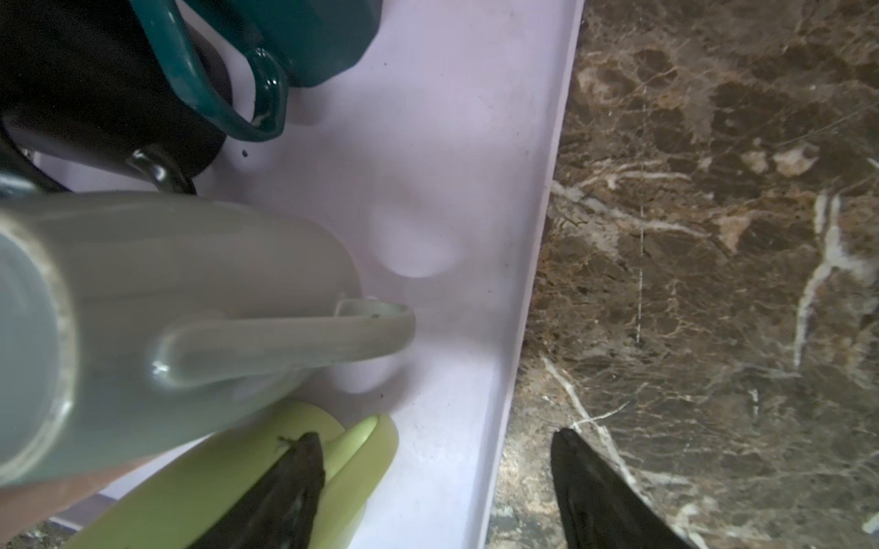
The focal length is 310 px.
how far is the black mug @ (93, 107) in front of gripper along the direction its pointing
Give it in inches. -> 2.7 inches
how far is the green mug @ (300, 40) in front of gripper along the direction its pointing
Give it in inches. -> 3.8 inches
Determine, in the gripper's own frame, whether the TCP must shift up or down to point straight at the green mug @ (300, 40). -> Up
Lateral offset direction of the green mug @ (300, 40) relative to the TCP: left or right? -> Left
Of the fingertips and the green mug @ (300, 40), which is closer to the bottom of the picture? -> The fingertips
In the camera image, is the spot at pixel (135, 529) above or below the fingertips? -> Below
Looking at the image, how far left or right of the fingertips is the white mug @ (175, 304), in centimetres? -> 5.8 centimetres left
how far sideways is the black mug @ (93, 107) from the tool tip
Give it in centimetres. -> 12.9 centimetres left
